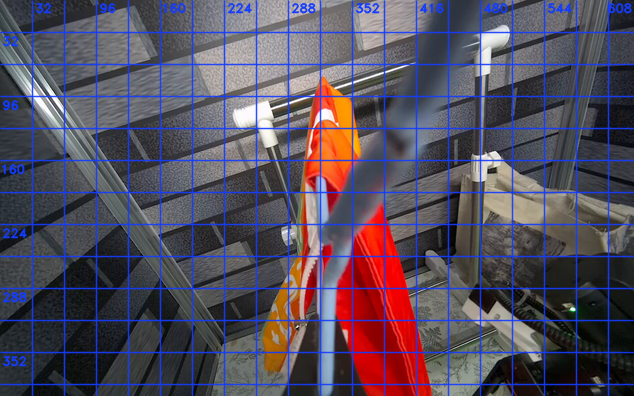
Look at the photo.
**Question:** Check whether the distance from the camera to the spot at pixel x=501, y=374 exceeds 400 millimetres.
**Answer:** No

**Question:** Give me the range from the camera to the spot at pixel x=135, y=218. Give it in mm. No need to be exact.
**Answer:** About 529 millimetres

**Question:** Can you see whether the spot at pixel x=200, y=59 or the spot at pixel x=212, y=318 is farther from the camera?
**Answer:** The spot at pixel x=212, y=318

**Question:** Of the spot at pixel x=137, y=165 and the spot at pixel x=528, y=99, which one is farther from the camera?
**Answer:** The spot at pixel x=528, y=99

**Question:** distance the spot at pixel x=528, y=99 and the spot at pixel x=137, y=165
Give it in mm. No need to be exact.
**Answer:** About 1014 millimetres

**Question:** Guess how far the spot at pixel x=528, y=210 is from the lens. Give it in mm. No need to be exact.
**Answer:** About 510 millimetres

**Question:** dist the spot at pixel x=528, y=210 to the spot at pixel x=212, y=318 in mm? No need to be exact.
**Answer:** About 906 millimetres

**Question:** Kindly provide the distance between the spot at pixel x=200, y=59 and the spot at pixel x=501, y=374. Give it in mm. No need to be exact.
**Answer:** About 676 millimetres

